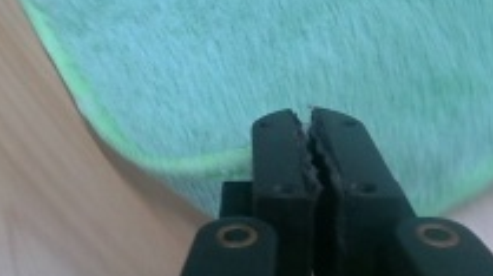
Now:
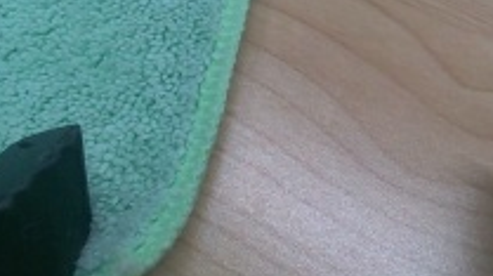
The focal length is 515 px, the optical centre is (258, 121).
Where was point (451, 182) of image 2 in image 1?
out of view
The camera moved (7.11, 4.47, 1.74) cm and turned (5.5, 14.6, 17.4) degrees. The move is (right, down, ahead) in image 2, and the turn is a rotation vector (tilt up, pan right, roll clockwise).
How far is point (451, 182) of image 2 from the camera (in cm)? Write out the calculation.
In image 1: out of view, so can't triangulate
Depth ~ 10.6 cm
